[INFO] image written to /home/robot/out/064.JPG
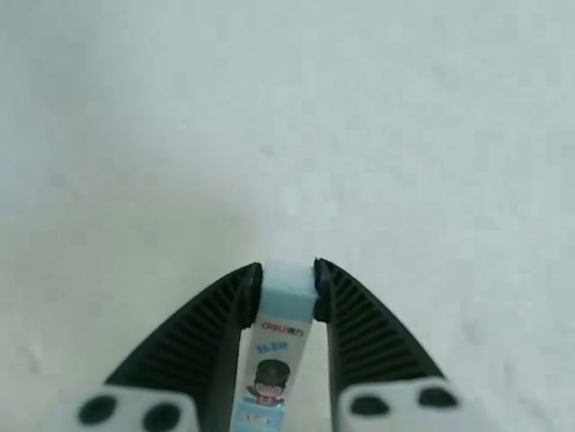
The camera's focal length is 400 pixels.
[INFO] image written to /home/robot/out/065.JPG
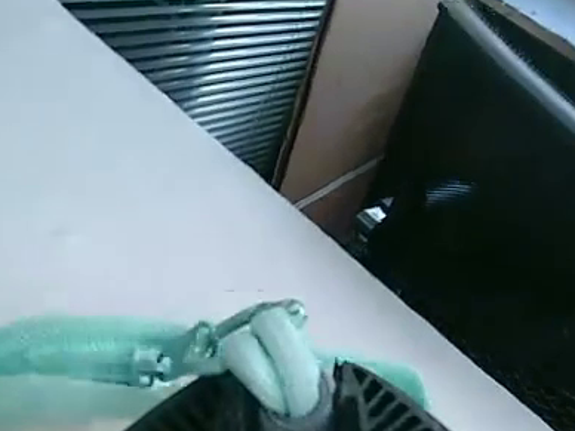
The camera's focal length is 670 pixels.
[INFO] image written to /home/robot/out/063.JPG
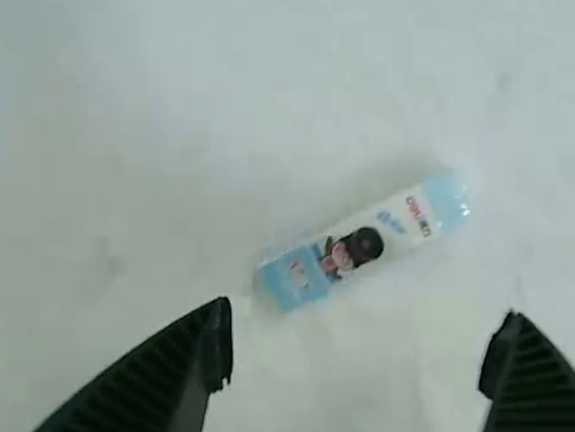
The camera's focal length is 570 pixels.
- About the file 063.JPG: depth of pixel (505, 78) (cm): 18.6
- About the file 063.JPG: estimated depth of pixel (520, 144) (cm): 18.4
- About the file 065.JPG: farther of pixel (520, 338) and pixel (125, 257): pixel (520, 338)
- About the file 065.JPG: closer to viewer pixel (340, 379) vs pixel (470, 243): pixel (340, 379)
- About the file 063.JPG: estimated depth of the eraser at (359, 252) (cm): 18.3
